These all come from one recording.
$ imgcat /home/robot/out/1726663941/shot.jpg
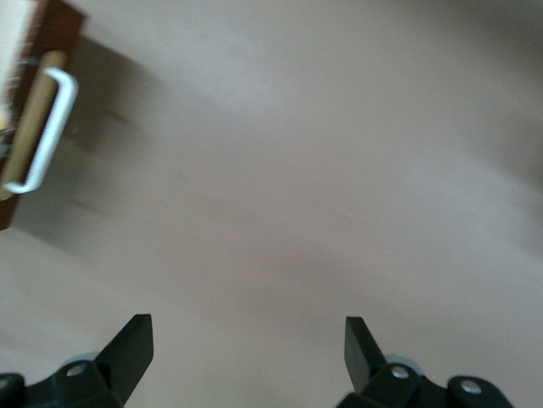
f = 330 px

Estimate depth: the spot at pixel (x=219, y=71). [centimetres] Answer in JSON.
{"value_cm": 53.6}
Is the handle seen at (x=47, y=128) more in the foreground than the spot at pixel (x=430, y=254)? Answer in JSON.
{"value": true}
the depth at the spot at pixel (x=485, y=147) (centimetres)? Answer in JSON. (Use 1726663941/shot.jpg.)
{"value_cm": 53.7}
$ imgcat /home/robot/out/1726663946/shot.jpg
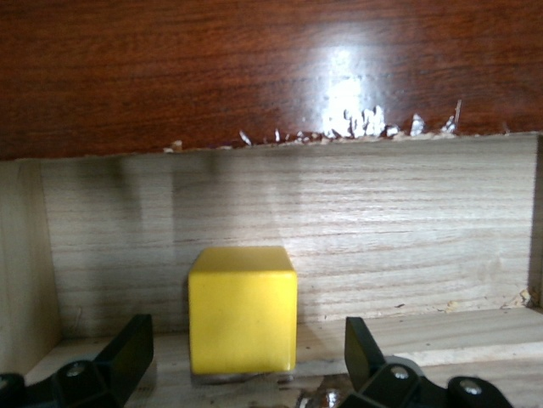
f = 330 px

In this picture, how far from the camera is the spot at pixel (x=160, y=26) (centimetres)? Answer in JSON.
{"value_cm": 10.1}
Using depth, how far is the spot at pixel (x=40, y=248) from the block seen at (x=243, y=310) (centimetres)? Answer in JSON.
{"value_cm": 12.0}
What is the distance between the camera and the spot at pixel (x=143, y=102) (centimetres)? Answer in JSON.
{"value_cm": 10.3}
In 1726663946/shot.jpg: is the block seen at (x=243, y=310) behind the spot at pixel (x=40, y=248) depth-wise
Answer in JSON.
{"value": false}
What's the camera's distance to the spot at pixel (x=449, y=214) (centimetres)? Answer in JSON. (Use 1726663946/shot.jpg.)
{"value_cm": 20.5}
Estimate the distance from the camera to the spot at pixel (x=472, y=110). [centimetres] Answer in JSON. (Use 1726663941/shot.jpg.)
{"value_cm": 52.9}
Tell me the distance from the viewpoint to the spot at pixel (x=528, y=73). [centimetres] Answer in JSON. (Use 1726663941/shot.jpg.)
{"value_cm": 51.7}
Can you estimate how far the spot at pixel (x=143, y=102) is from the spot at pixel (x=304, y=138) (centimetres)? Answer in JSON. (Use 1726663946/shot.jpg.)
{"value_cm": 5.2}
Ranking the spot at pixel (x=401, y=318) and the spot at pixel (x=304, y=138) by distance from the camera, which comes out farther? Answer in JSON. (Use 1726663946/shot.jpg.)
{"value": "spot at pixel (x=401, y=318)"}
